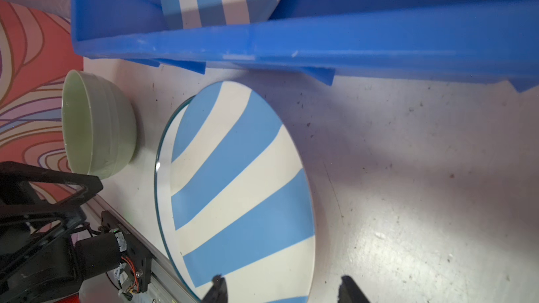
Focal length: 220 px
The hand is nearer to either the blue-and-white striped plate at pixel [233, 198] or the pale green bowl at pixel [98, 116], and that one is the blue-and-white striped plate.
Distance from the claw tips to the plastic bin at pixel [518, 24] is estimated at 10.5 centimetres.
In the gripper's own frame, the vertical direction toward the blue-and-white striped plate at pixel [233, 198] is down.
